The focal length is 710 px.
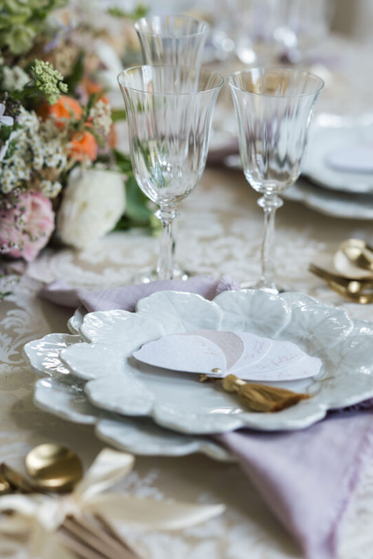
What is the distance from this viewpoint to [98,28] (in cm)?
137

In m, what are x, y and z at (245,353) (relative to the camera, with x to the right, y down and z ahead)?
(0.06, 0.07, 0.68)

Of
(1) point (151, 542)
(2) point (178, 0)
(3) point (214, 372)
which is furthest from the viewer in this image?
(2) point (178, 0)

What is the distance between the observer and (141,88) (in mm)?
870

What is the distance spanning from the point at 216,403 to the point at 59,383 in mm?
145

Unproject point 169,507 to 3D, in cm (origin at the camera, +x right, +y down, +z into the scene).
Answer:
(-1, 17, 54)

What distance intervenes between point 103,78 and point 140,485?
96 cm

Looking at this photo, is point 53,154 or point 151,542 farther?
point 53,154

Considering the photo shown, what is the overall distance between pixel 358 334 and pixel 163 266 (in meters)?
0.27

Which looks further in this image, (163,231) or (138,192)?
(138,192)

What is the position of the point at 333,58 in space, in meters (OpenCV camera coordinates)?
(0.39, -0.59, 1.90)

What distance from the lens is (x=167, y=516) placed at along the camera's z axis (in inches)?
20.7

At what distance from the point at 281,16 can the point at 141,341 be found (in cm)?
108

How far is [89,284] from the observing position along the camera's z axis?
37.6 inches

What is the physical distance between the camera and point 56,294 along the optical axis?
0.87 metres

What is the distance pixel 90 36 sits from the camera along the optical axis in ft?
4.49

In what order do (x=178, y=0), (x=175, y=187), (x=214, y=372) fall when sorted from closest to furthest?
(x=214, y=372) < (x=175, y=187) < (x=178, y=0)

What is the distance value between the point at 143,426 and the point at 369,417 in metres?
0.19

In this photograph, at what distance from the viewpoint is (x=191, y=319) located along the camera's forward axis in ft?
2.44

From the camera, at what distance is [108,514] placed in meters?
0.53

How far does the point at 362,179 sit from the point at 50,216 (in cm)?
54

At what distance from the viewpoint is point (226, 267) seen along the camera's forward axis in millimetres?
1020
